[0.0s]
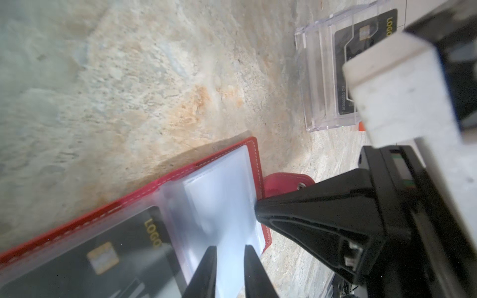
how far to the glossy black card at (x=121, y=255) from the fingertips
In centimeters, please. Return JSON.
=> {"result_cm": 5.4}
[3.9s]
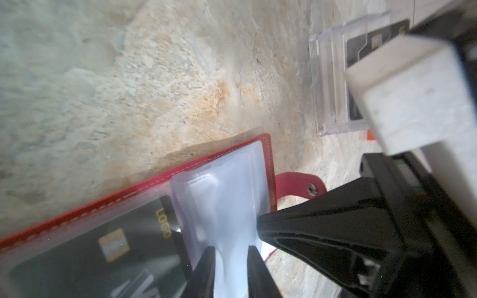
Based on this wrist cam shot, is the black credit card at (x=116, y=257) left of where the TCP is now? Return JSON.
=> {"result": true}
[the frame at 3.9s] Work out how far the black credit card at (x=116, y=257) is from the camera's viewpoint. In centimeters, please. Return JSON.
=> {"result_cm": 7.1}
